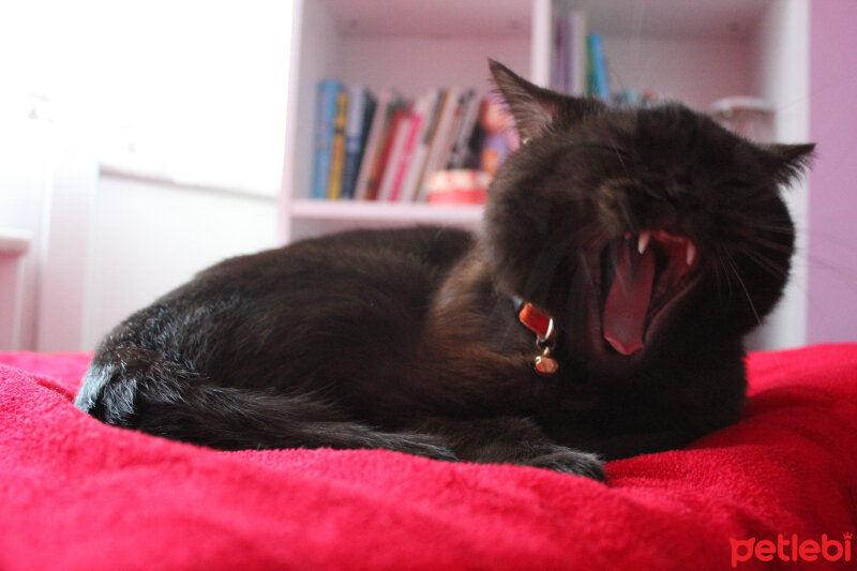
(1) the camera and the blue book at (325, 134) more than 37 inches apart? True or false?
Solution: true
(2) How far back from the lens is pixel (364, 316)? (Unit: inches) Tell me briefly.
Solution: I'd say 42 inches.
(3) pixel (698, 396) further than 100 inches from cam
True or false?
Solution: false
(4) Estimate the camera's range to pixel (698, 423). (Unit: inches) Tell me briefly.
Solution: I'd estimate 42 inches.
